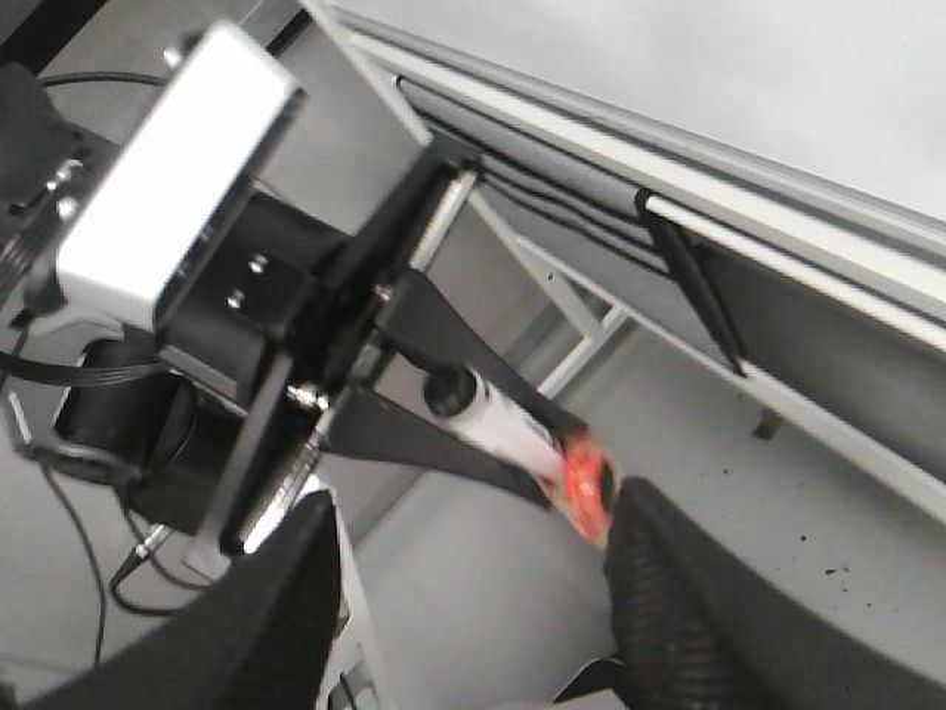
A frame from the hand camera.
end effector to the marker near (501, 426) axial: 7cm.
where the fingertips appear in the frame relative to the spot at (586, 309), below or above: Below.
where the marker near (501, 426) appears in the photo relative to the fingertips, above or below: Above.
